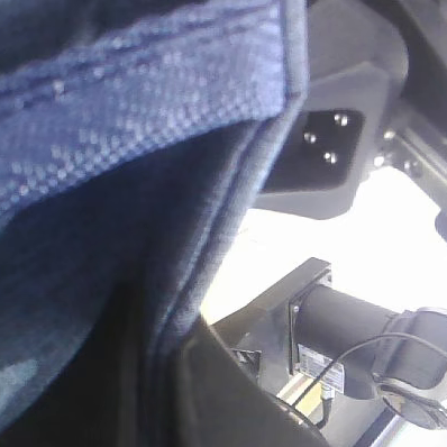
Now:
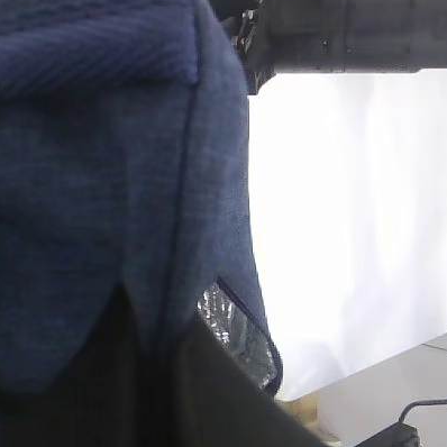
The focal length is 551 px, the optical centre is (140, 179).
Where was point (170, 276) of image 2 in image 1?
moved
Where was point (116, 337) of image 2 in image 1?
on the gripper
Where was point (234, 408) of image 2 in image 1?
on the gripper
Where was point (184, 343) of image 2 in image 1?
on the gripper
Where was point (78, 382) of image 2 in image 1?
on the gripper
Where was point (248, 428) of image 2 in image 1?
on the gripper
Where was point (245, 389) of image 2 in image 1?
on the gripper
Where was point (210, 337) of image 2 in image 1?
on the gripper
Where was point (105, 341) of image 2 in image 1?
on the gripper
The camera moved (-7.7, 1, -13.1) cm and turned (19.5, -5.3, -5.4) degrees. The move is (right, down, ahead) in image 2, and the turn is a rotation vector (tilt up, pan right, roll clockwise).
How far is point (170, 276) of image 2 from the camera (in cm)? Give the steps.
Match in image 1: it moved, so can't triangulate
Estimated depth ≈ 9.1 cm
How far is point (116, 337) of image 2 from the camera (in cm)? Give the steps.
Match in image 1: it moves with the camera, so can't triangulate
Estimated depth ≈ 9.1 cm
